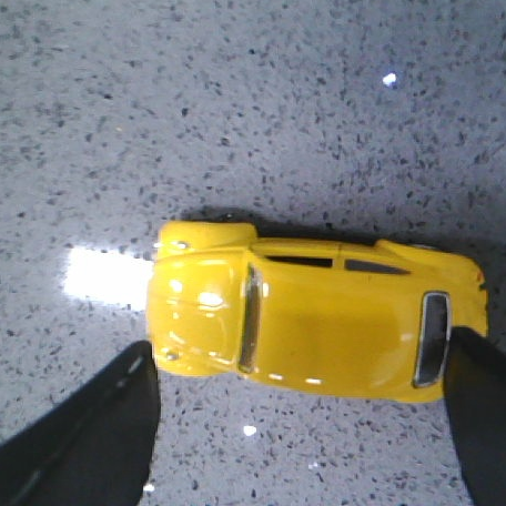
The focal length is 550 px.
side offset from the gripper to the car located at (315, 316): Right: 0.2 cm.
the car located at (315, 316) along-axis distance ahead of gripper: 3.1 cm.
